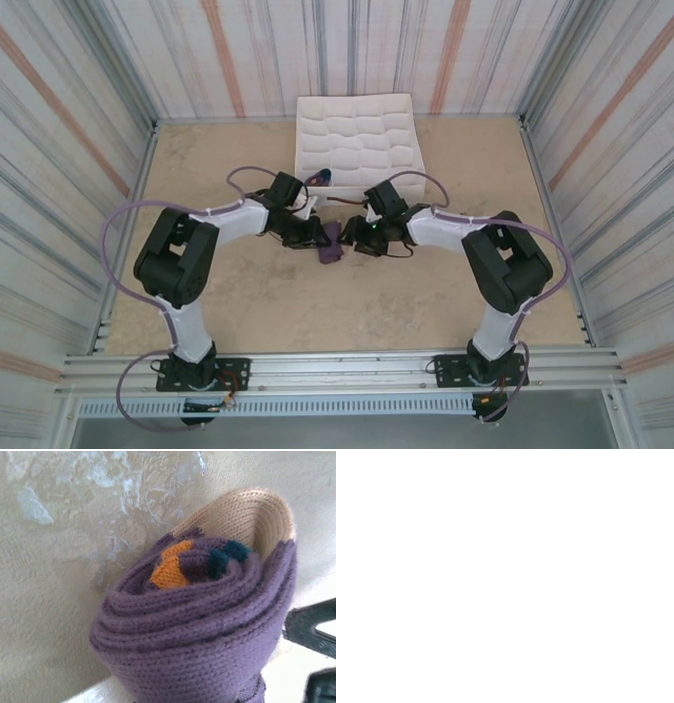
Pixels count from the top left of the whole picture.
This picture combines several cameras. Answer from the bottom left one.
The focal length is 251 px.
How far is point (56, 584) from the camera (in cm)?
8.5
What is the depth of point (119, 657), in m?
0.058
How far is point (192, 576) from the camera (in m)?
0.081
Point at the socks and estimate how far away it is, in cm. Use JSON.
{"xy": [196, 637], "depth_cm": 5.5}
